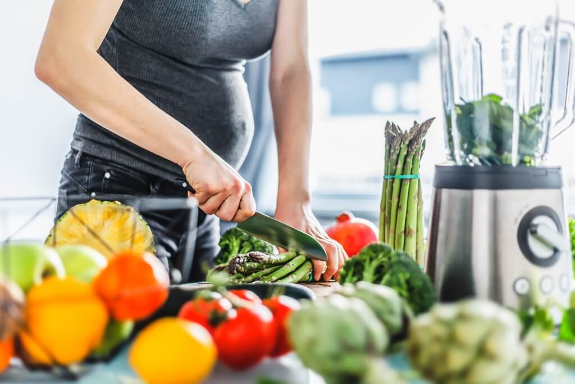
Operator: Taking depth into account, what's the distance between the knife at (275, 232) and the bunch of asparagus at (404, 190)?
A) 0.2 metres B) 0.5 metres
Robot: A
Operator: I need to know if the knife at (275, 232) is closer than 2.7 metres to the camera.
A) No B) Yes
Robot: B
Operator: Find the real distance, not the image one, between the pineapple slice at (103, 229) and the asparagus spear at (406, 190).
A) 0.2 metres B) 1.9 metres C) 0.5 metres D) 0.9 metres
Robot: C
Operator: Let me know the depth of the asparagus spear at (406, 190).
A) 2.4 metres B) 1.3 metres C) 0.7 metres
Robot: B
